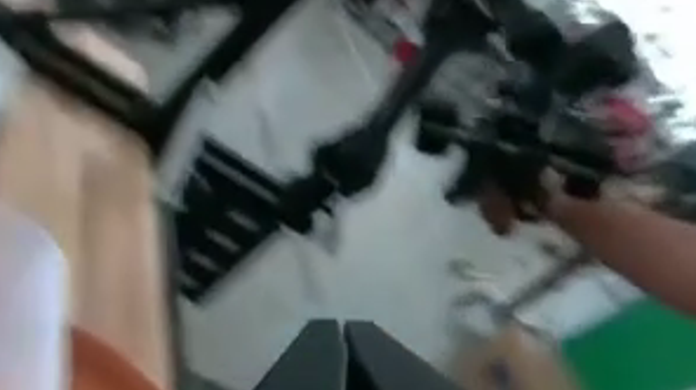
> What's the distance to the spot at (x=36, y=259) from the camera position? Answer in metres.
I'd estimate 0.508 m.
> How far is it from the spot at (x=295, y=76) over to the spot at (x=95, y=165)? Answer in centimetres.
Looks like 381.7 cm.
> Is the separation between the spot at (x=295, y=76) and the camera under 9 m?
Yes
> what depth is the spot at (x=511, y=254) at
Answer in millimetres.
Close to 5733 mm.
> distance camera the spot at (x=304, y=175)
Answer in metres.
About 1.073 m from the camera.
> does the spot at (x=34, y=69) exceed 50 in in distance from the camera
No
